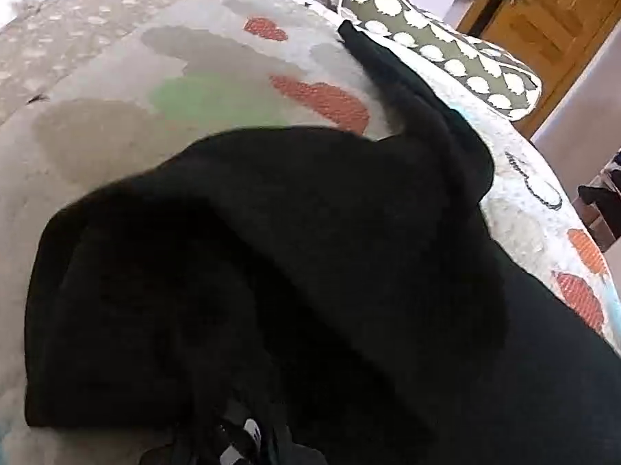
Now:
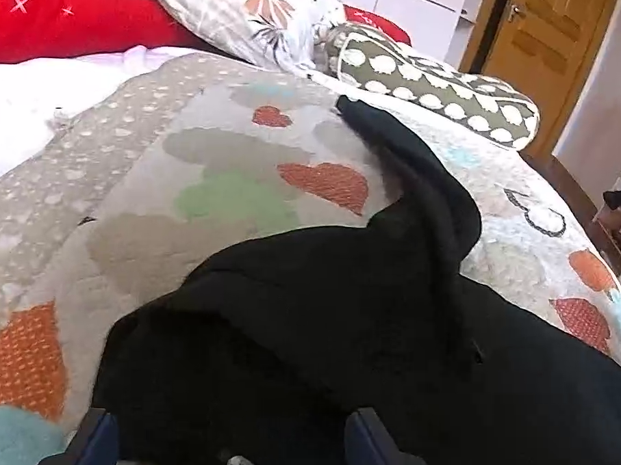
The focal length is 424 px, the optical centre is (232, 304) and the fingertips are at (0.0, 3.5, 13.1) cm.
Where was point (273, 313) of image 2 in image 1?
[273, 218]
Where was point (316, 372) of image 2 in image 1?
[320, 292]
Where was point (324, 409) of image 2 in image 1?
[319, 351]
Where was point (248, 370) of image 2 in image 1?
[234, 291]
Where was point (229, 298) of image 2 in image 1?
[214, 189]
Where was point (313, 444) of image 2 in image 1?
[298, 402]
